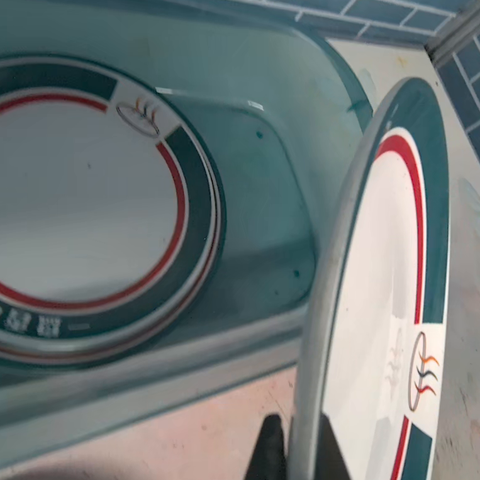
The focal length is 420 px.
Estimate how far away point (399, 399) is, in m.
0.191
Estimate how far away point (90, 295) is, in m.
0.256
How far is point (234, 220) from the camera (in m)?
0.354
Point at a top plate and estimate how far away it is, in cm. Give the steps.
Location: (46, 216)
Edges: (45, 56), (45, 365)
Size in the image = 365 - 56 = 309 px
Physical size ≈ 18.5 cm
Depth = focal length × physical size / size in the image = 420 × 18.5 / 309 = 25.1 cm
